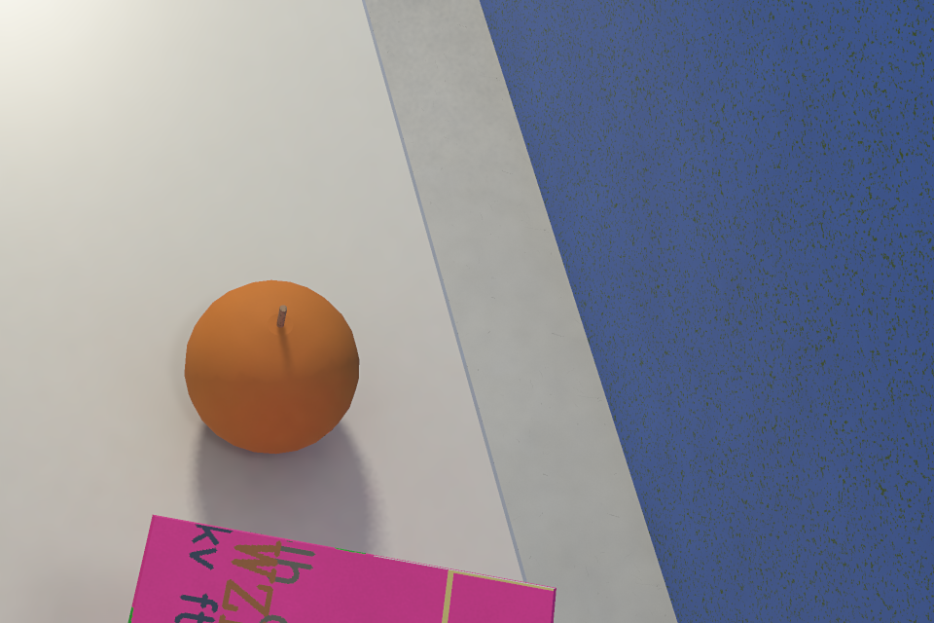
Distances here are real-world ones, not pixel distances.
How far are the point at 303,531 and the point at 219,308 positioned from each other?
8.2 cm

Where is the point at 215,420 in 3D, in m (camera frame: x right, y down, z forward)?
(-0.084, 0.036, 0.628)

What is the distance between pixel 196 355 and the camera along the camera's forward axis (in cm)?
62.8

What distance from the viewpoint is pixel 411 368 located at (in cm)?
68.8

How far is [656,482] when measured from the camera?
1.35 m

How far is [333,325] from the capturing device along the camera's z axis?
2.075ft

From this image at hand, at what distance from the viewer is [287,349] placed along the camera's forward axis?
61.9 cm

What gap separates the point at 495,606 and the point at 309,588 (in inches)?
1.81

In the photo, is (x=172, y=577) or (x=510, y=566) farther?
(x=510, y=566)

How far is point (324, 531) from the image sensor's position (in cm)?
64.6

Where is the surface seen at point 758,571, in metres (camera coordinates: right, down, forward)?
(0.186, 0.167, 1.199)

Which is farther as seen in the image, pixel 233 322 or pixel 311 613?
pixel 233 322

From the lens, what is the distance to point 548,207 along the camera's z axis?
1515 mm

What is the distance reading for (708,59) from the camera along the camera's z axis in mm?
1188

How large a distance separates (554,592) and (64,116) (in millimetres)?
342

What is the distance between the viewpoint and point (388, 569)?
1.511ft

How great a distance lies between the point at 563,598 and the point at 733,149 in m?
0.36

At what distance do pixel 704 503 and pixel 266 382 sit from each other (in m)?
0.70

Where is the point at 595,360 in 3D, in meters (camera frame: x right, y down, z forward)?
(0.099, 0.038, 1.446)

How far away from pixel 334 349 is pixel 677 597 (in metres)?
0.76
